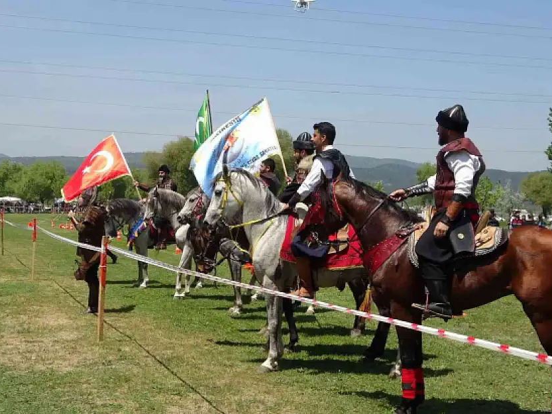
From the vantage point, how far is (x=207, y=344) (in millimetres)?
10025

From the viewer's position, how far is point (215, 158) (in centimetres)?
1018

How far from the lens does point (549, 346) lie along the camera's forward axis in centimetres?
595

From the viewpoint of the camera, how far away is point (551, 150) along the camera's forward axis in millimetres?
75896

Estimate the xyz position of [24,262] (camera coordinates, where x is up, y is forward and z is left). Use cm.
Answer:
(-194, 2189, 876)

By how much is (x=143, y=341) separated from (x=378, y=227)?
4.90 metres

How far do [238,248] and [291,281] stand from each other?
2.26 m

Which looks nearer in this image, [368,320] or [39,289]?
[368,320]

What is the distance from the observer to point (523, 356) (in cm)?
435

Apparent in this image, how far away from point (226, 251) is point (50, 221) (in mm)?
59689

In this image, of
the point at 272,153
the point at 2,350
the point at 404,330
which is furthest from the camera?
the point at 272,153

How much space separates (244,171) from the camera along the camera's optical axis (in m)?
9.13

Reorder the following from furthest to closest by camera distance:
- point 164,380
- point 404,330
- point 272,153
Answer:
point 272,153 > point 164,380 > point 404,330

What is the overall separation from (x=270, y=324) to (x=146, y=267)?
33.4 ft

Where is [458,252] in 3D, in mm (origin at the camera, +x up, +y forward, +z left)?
(-425, 6013, -1693)

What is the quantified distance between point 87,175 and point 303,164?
712 centimetres

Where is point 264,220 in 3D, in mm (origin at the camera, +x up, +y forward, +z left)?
(-185, 8931, 169)

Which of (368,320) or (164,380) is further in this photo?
(368,320)

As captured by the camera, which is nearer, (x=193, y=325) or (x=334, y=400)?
(x=334, y=400)

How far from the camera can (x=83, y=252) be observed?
12.2 metres

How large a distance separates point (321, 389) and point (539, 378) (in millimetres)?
2906

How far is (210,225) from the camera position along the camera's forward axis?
8.99 m

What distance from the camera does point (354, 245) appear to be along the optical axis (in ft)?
28.8
